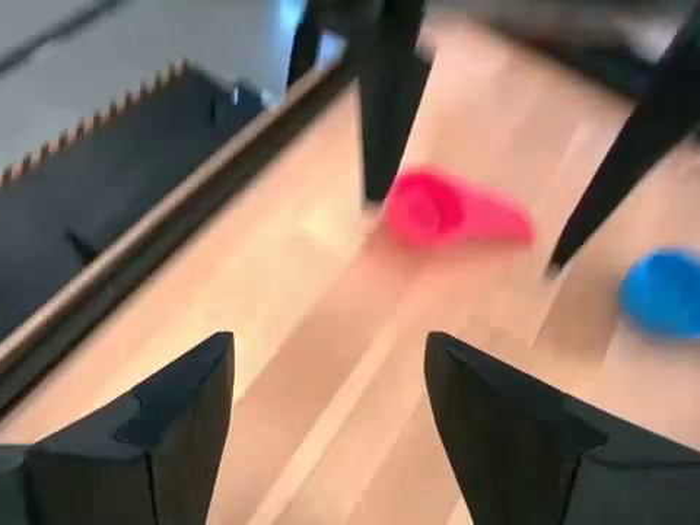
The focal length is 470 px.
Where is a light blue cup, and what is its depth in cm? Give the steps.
Location: (683, 299)
Edge pixels: (683, 250), (683, 339)
Span in the image = 339 - 250 = 89 px
Actual span ~ 6.6 cm
Distance = focal length * actual span / span in the image = 470 * 6.6 / 89 = 34.9 cm
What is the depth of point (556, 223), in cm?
39.3
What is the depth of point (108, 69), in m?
1.630
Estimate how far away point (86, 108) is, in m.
1.531
